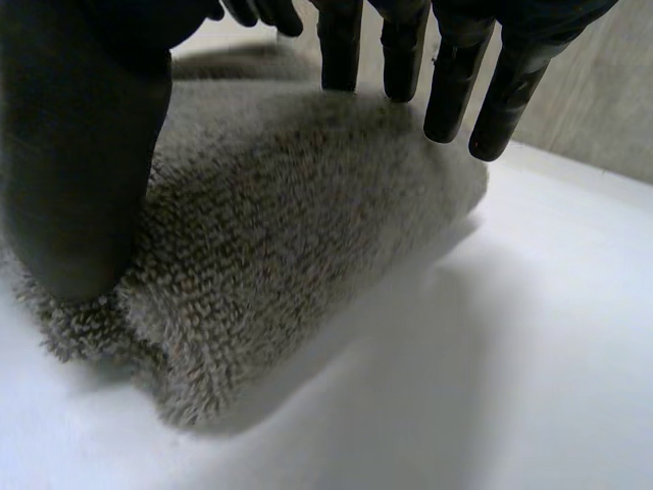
please estimate depth for pixel 539,190 -> roughly 44.5 cm
Can you tell how far pixel 606,65 is from the camera? -> roughly 48.3 cm
Pixel 644,179 is how far from the camera? -> roughly 48.2 cm
Judge whether pixel 524,198 lies more than 20 cm away from the camera. Return a boolean. -> true
Is the separation between pixel 579,118 and the camera under 20 cm? Return a boolean. -> false
Estimate the camera's range to pixel 567,96. -> roughly 51.7 cm
